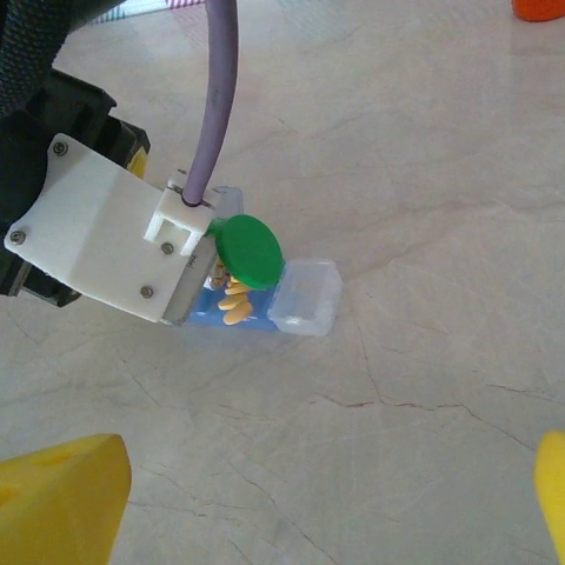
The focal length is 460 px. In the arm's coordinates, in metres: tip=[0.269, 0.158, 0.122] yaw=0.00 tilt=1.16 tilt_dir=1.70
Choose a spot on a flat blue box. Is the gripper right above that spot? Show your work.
Flat blue box: at (263, 319)
Where the gripper would land: (413, 549)
Offset right in the image ≈ -0.063 m
Offset up in the image ≈ 0.107 m
Image right, in the arm's axes = (cos(yaw), sin(yaw)) = (cos(0.00), sin(0.00)) = (1.000, 0.000)
Image up, in the arm's axes = (-sin(yaw), cos(yaw)) = (0.000, 1.000)
Move = offset right × image right + offset up × image up = -0.063 × (1.000, 0.000) + 0.107 × (0.000, 1.000) = (-0.063, 0.107) m
New position = tip + move = (0.269, 0.158) + (-0.063, 0.107) = (0.206, 0.265) m
Distance to move = √((-0.063)² + 0.107²) = 0.124 m
Lined up (within 0.02 m)? 0.124 ≥ 0.02, so no
